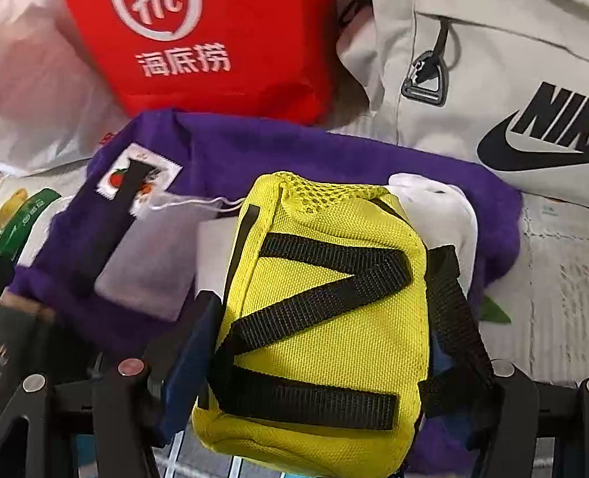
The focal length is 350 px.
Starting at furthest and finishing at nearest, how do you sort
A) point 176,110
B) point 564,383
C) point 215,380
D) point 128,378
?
point 176,110 > point 564,383 > point 215,380 > point 128,378

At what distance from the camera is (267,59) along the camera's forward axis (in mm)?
246

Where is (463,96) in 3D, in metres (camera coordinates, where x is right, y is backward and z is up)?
(0.114, -0.206, 0.096)

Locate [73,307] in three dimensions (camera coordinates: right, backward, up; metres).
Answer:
(-0.161, -0.219, -0.053)

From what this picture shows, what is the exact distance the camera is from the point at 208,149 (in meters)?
0.311

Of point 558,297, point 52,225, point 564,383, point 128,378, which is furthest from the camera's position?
point 52,225

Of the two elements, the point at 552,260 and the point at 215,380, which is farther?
the point at 552,260

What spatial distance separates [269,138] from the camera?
28.3 centimetres

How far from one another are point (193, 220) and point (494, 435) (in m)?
0.253

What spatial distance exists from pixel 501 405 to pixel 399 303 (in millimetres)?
45

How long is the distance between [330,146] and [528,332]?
20.2 centimetres

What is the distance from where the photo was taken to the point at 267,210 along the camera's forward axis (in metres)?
0.127

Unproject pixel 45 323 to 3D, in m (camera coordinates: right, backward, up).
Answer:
(-0.173, -0.196, -0.062)

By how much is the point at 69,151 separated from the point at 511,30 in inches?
16.98

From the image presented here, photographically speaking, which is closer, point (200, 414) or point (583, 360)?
point (200, 414)

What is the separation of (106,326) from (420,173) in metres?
0.251

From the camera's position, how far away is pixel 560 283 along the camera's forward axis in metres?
0.206

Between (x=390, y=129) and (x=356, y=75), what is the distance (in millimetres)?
57

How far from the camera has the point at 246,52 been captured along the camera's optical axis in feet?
0.796

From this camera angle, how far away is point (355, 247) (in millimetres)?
112

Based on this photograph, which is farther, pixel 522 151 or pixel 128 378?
pixel 522 151

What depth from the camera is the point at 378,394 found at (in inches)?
3.55

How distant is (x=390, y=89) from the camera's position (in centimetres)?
23.6
